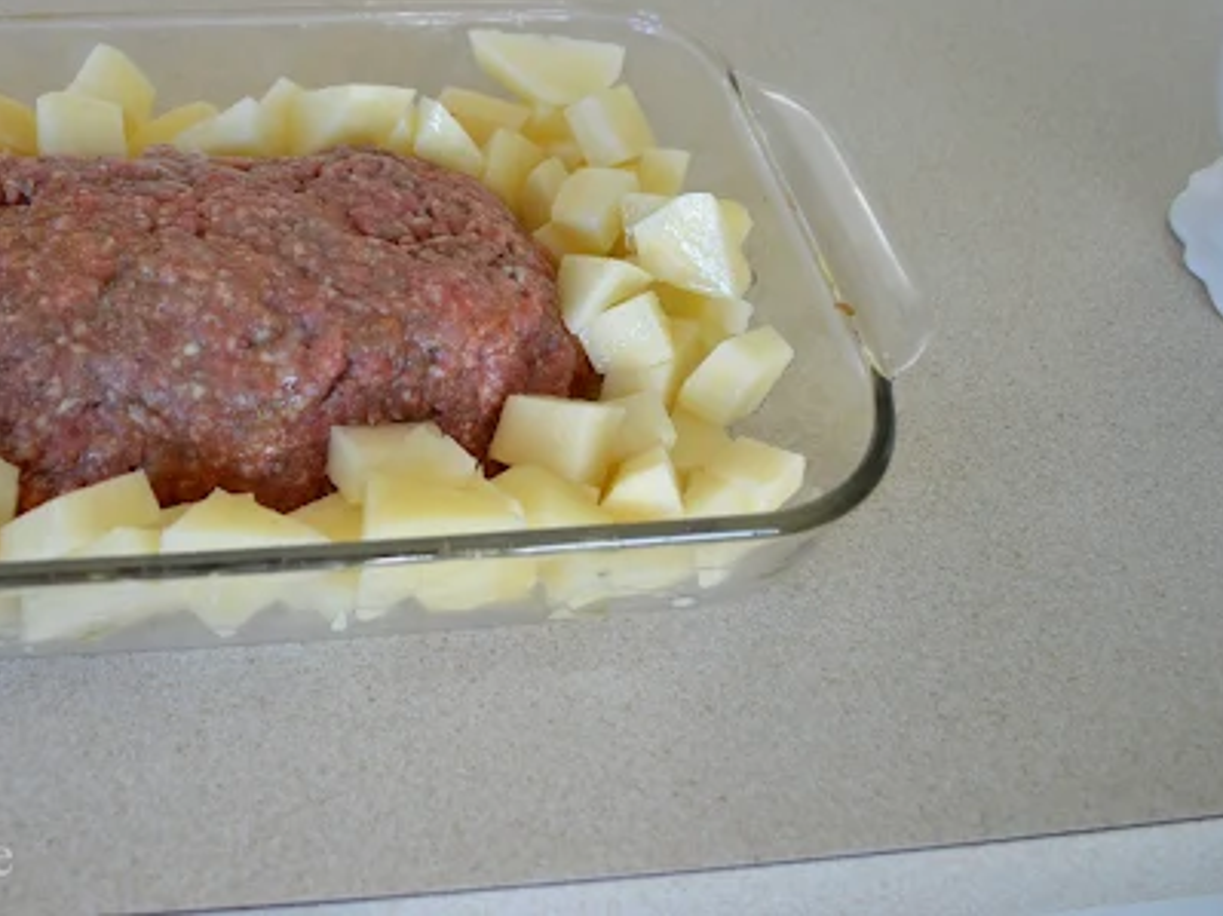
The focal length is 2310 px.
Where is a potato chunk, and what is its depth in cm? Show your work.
Pixel: (81, 519)
Edges: (1, 546), (154, 491)
Apparent span = sqrt((154 - 1)^2 + (546 - 491)^2) = 163 px
True span: about 3.8 cm
Distance = focal length * true span / apparent span = 2310 * 3.8 / 163 = 53.9 cm
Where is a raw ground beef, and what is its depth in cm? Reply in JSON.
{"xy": [200, 317], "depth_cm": 58.5}
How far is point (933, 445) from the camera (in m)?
0.646
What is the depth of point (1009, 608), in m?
0.601
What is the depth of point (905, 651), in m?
0.589
